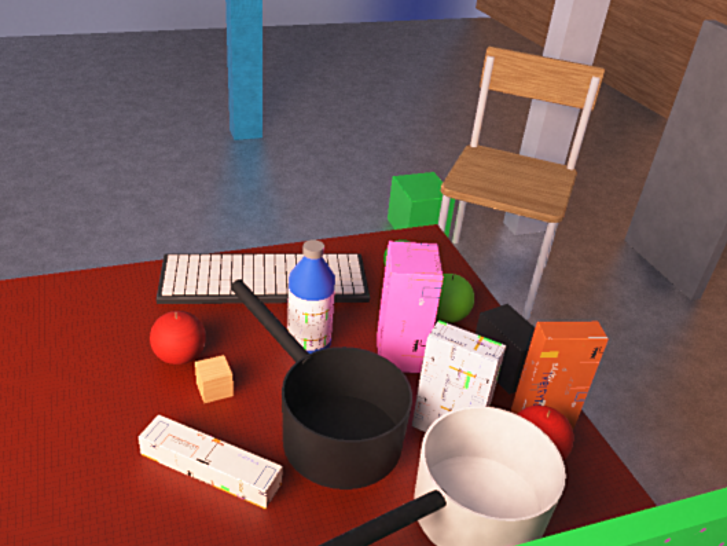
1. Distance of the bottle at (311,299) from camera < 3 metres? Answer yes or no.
Yes
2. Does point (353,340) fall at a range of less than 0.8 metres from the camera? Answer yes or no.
No
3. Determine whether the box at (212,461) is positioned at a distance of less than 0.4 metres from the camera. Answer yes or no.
No
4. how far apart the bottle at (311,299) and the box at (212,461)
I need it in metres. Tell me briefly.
Roughly 0.275 metres in a straight line.
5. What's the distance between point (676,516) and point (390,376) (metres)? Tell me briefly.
0.521 metres or so.
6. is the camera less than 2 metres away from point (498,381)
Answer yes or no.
Yes
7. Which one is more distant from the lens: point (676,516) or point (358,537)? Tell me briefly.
Farther: point (358,537)
